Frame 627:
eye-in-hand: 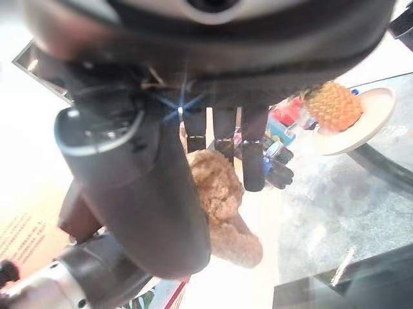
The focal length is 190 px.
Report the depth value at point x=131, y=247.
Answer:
Its depth is about 71 mm.
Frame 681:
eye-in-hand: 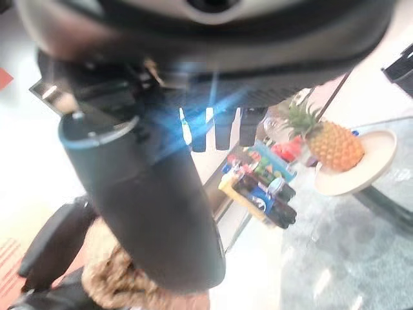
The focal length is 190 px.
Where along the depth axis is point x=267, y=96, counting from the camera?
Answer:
Approximately 71 mm.
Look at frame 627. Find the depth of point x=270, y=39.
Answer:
Roughly 44 mm from the viewpoint.
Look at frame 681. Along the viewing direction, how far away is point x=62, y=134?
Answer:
It's roughly 52 mm from the lens.
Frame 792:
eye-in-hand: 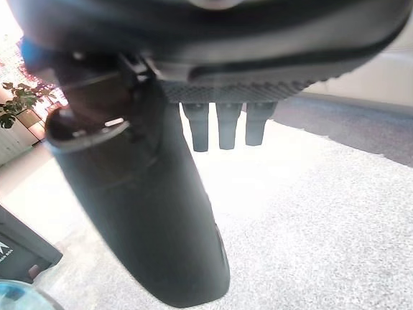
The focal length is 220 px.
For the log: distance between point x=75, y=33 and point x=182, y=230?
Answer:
Looks like 56 mm.
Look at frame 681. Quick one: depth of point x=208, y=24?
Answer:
Somewhere near 42 mm.
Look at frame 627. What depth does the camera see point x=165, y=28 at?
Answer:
41 mm.
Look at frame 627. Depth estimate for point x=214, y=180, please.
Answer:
Point x=214, y=180 sits about 102 mm away.
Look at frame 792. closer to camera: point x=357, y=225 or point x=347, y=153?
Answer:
Point x=357, y=225, it seems.
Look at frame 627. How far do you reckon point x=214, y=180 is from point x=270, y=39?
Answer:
They're about 70 mm apart.
